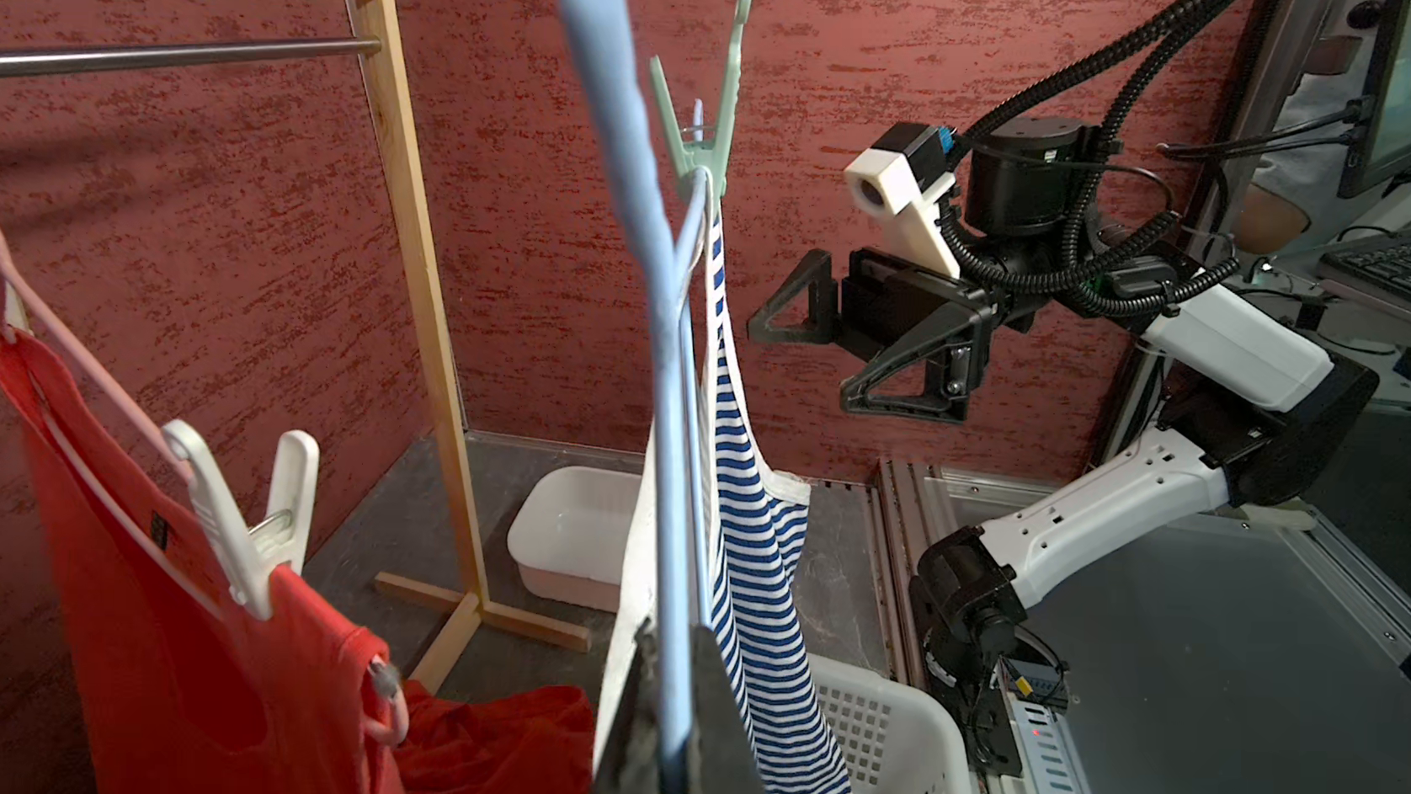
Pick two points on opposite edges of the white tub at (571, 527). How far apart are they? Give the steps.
True span ≈ 16.8 cm
Edges: (557, 600), (581, 466)
Span in pixels = √((581 − 557)² + (600 − 466)²) = 136 px
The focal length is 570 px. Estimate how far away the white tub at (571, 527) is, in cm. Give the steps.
Distance from the camera = focal length × true span / span in pixels = 570 × 16.8 / 136 = 70.4 cm
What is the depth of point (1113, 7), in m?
0.597
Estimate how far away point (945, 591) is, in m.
0.527
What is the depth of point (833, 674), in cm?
48.8
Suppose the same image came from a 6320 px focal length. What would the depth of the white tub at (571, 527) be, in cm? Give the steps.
Distance from the camera = focal length × true span / span in pixels = 6320 × 16.8 / 136 = 780.7 cm
